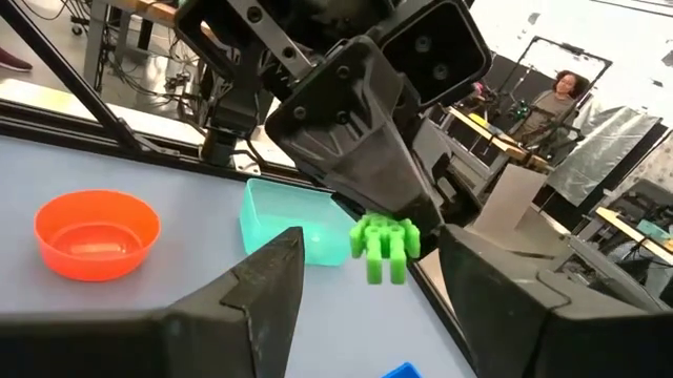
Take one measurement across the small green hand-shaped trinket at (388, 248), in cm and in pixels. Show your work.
Actual size: about 2.3 cm
Opposite edges: (350, 248), (420, 248)
Size in pixels = 420 - 350 = 70 px
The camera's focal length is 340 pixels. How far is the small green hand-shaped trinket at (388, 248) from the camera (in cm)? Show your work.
Distance from the camera = focal length * actual size / size in pixels = 340 * 2.3 / 70 = 11.2 cm
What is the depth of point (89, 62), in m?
1.709
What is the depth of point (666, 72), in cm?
234.8
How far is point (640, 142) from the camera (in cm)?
223.7
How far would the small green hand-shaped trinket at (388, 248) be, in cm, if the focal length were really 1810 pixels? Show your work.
Distance from the camera = focal length * actual size / size in pixels = 1810 * 2.3 / 70 = 59.5 cm
